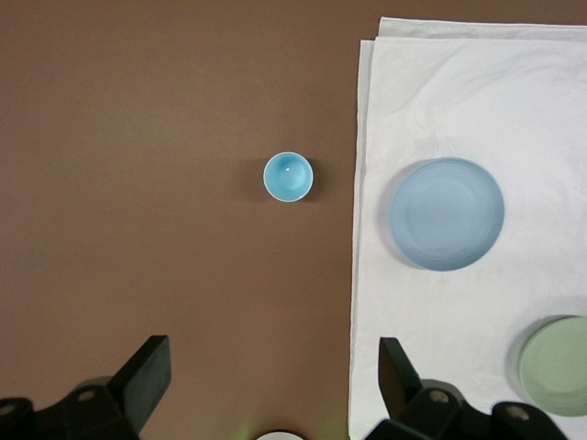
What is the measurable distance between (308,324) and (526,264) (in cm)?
41.0

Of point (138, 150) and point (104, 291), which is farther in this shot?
point (104, 291)

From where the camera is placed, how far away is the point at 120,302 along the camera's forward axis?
2.224 ft

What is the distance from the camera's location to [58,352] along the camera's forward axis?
27.47 inches

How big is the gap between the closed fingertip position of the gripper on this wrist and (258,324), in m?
0.531

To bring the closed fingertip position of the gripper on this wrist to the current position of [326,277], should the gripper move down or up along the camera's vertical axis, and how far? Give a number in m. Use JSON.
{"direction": "down", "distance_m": 0.036}

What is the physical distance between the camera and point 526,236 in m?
0.630

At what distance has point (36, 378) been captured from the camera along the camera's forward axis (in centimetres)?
70.7

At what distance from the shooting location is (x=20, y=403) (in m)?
0.102

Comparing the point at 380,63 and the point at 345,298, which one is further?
the point at 345,298

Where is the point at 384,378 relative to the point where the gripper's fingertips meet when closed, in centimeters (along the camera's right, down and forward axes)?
(4.5, -0.1, -2.4)

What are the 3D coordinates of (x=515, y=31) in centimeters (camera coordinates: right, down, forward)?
(36.0, -31.5, 57.7)

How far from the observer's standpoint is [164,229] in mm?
653

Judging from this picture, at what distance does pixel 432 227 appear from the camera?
62.6 cm

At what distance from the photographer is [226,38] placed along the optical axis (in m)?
0.595

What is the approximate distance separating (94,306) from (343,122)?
0.583m

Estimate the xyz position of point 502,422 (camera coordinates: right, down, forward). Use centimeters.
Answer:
(5.5, 5.3, 9.5)

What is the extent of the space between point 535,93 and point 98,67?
29.33 inches

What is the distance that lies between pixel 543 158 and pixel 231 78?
55.4cm

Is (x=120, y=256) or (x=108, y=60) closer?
(x=108, y=60)

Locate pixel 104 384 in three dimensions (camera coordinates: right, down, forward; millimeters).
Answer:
(-63, 53, 116)

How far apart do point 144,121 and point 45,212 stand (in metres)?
0.257

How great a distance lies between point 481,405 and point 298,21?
78.3cm

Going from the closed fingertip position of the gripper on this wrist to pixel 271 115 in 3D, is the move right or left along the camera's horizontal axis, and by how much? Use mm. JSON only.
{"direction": "left", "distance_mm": 32}

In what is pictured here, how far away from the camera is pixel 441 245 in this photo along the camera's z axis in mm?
629
